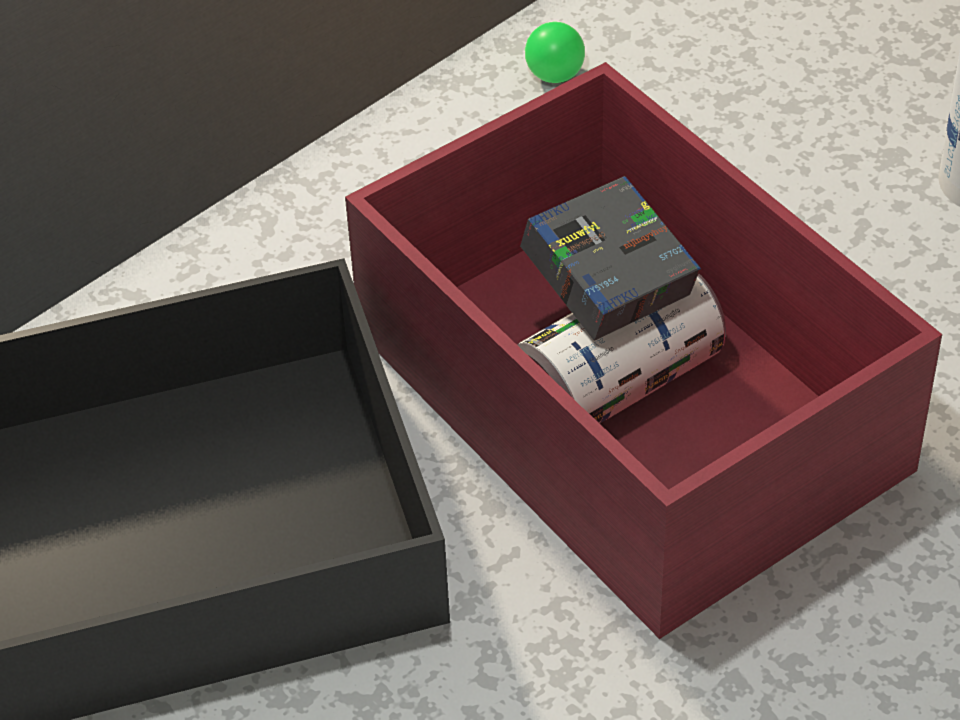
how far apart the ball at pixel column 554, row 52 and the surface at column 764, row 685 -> 0.52 m
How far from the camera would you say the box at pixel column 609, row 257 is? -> 1.31 m
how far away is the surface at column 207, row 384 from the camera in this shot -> 1.39 m
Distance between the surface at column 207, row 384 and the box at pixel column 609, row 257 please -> 0.27 m
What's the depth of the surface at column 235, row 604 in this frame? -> 1.19 m
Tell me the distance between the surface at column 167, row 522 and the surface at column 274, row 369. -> 0.13 m
